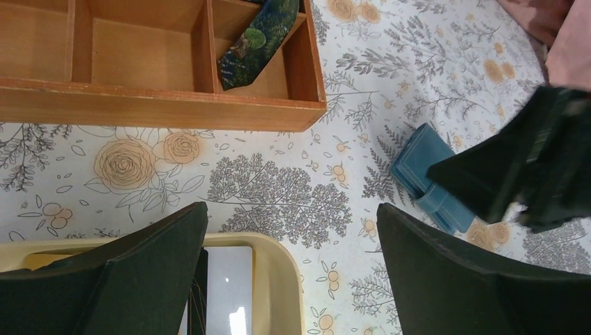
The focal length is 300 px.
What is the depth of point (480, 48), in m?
0.445
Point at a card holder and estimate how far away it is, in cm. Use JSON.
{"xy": [425, 150], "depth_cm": 30.9}
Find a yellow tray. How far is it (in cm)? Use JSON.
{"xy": [277, 301], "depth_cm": 22.1}
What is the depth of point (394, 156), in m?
0.320
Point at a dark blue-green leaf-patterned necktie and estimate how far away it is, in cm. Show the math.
Pixel: (242, 62)
Edge pixels: (244, 31), (273, 54)
Span in the image = √((273 - 244)² + (54 - 31)²) = 37 px
True span ≈ 3.0 cm
Depth = focal length · true span / span in the image = 300 · 3.0 / 37 = 24.3 cm
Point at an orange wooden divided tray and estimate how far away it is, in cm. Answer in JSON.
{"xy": [109, 61], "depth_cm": 22.6}
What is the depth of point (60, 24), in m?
0.218
